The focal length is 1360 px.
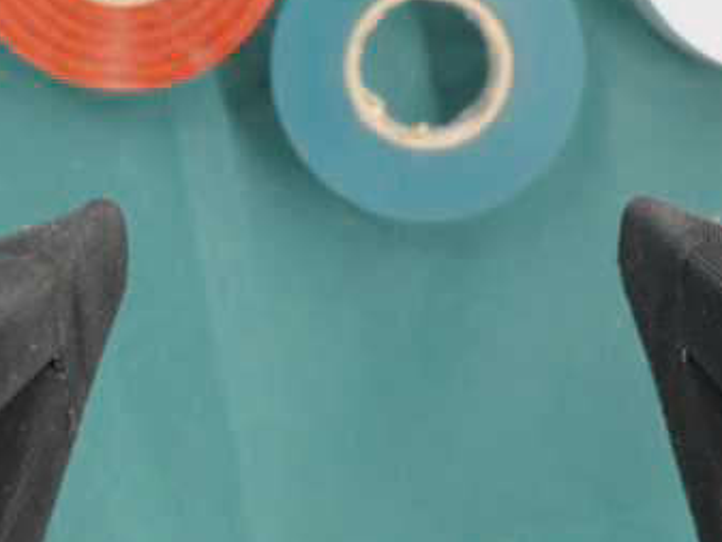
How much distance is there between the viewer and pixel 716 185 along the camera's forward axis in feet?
1.092

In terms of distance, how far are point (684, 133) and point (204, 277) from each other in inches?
4.79

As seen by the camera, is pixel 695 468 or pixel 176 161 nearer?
pixel 695 468

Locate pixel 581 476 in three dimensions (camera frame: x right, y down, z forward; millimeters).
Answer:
(55, 51, 345)

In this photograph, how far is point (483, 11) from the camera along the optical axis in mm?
304

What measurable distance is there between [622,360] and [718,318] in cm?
21.0

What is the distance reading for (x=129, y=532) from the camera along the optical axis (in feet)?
1.122

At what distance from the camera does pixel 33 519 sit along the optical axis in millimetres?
136

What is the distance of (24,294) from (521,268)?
0.220 meters

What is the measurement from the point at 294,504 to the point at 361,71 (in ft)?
0.356

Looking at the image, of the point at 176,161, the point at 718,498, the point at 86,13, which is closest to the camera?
the point at 718,498

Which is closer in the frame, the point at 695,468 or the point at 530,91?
the point at 695,468

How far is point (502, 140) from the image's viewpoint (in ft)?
1.017

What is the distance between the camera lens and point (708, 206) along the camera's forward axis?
33.4 cm

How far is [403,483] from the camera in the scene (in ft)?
1.126

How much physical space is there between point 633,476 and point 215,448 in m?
0.105

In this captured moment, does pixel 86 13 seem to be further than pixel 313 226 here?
No

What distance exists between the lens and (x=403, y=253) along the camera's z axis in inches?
13.08

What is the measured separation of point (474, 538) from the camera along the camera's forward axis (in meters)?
0.347

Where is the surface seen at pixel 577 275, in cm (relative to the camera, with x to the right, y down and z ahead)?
(5.3, 0.1, 33.5)

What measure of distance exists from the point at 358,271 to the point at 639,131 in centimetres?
7.6

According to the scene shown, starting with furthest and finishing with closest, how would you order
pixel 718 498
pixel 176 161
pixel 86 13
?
pixel 176 161, pixel 86 13, pixel 718 498

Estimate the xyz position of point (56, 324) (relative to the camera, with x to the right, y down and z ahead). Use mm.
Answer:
(-30, 5, 136)
